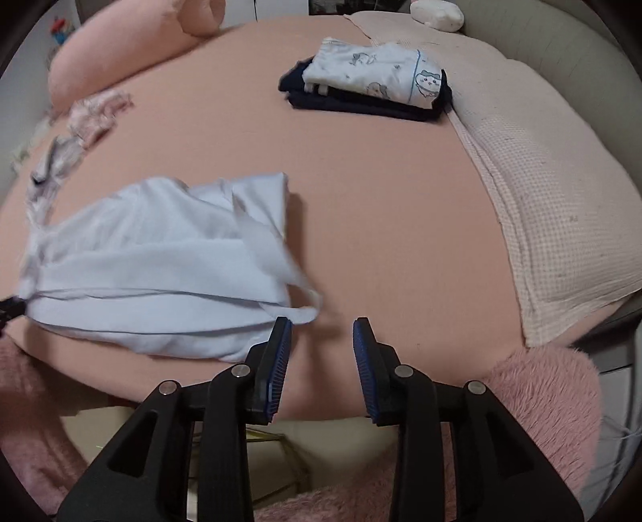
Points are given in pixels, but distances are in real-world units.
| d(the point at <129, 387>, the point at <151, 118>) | 51 centimeters |
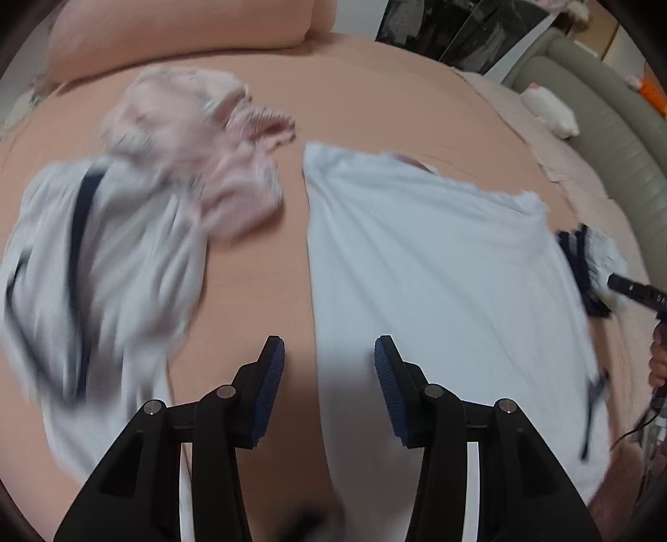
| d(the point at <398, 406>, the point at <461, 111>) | 58 centimeters |
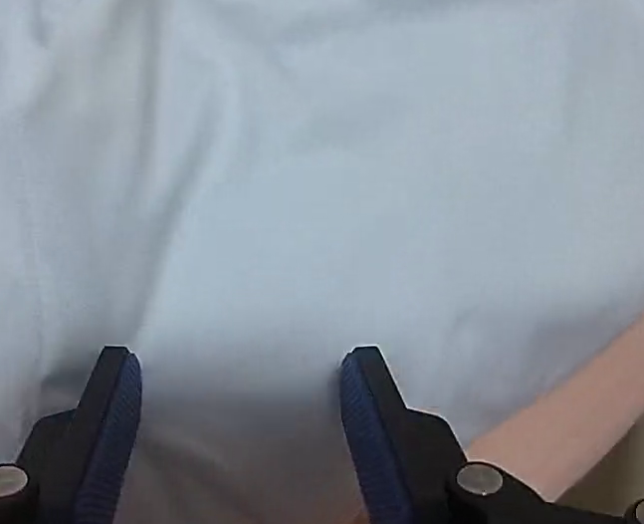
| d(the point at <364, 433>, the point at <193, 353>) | 6 centimeters |
